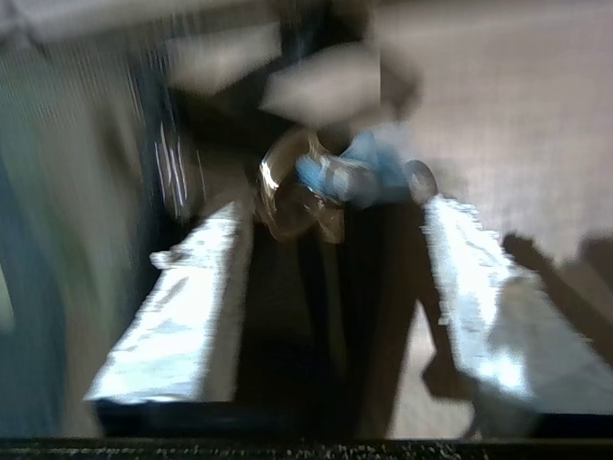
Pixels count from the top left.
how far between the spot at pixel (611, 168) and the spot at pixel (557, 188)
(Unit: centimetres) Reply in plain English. Around 2.6 cm.
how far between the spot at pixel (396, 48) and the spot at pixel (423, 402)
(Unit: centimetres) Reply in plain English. Around 22.3 cm.
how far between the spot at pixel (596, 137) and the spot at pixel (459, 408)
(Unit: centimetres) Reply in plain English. Around 16.5 cm.
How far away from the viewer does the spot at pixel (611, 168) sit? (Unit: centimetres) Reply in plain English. Its depth is about 21.8 cm.
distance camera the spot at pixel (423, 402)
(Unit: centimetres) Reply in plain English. I'd estimate 22.6 cm.
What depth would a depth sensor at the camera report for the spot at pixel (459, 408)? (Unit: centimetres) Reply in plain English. About 22.7 cm.
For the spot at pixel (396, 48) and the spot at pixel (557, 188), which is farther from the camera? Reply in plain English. Looks like the spot at pixel (396, 48).
